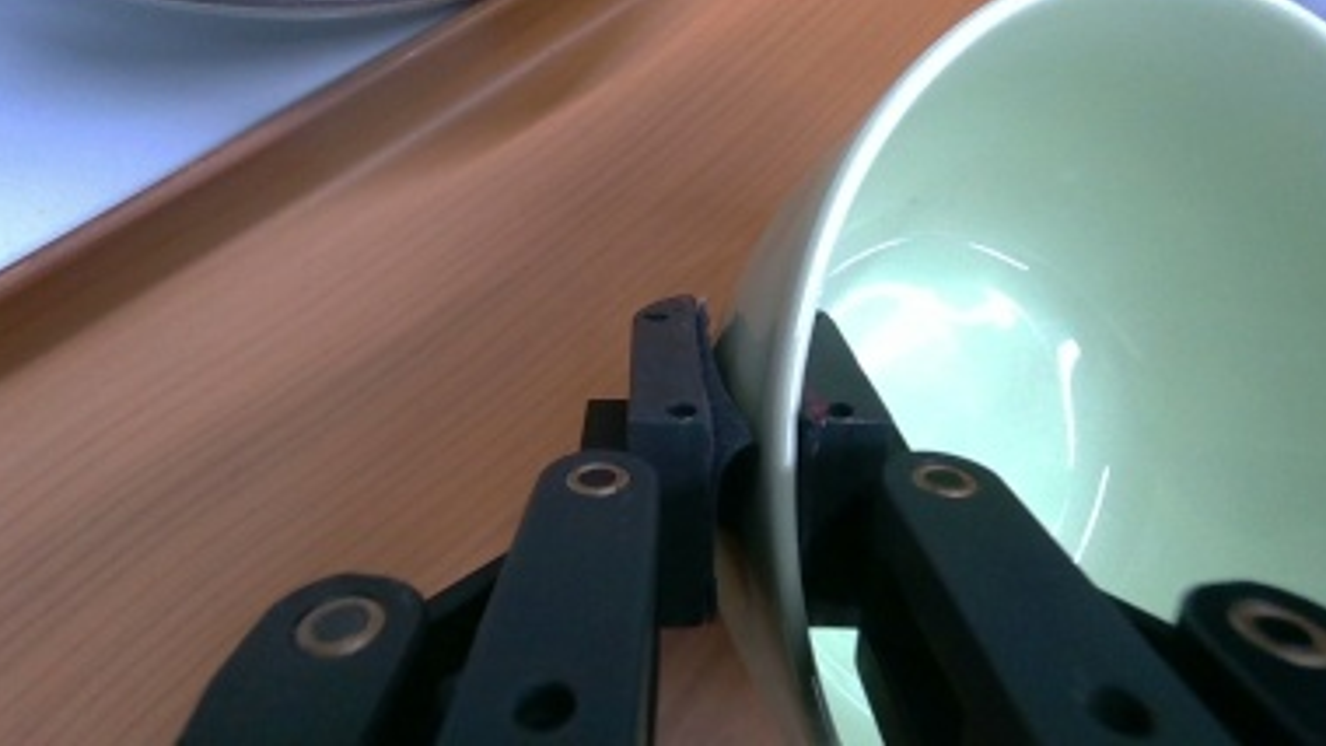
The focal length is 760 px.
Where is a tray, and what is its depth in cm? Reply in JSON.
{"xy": [344, 309], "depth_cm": 11.7}
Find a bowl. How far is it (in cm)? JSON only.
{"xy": [1096, 257], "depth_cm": 14.1}
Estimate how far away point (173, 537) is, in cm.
10.3
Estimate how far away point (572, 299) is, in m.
0.132
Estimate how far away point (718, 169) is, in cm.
14.8
